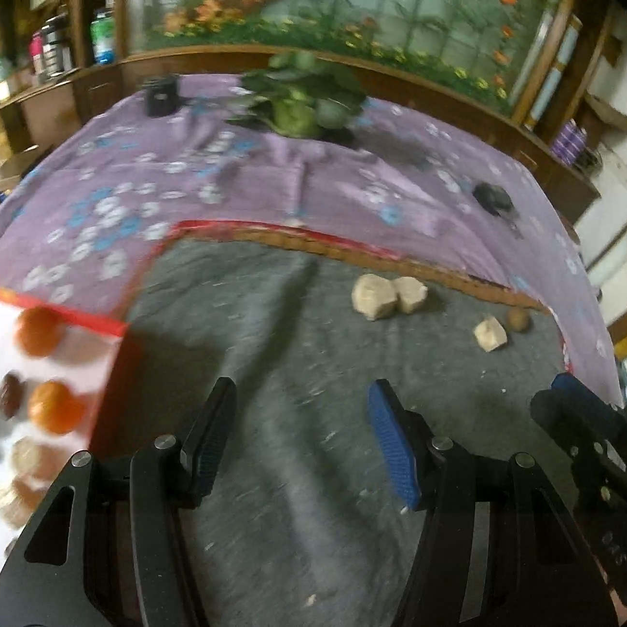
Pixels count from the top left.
Hey, the place where the leafy green plant at (304,96) is: how would the pale beige chunk at (373,297) have to move to get there, in the camera's left/right, up/down and forward/back?
=> 0.044 meters left, 0.242 meters up, 0.086 meters forward
Looking through the camera, how would the pale beige chunk at (373,297) have to move, left/right, up/down and forward/back, to end up at the purple flowered cloth at (70,236)?
=> 0.266 meters left, 0.063 meters up, 0.020 meters forward
Using the wrist camera's axes, express the position of the brown round fruit at (518,319) relative to the purple flowered cloth at (70,236) as left/right, up/down and forward/back distances.
=> 0.407 meters right, 0.078 meters down, 0.004 meters back
In terms of width, is the pale beige chunk at (373,297) larger than 0.02 meters?
=> yes
